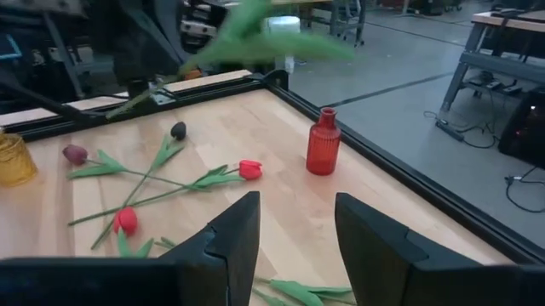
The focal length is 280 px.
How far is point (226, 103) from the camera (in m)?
0.797
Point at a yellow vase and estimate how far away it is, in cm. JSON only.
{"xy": [18, 167], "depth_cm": 50.2}
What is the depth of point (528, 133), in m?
1.931
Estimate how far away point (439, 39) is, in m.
4.664
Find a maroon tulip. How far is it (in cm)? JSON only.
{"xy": [74, 152], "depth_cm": 54.6}
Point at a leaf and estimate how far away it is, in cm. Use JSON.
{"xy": [292, 288], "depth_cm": 35.2}
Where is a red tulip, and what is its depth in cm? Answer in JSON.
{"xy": [250, 172], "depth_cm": 51.7}
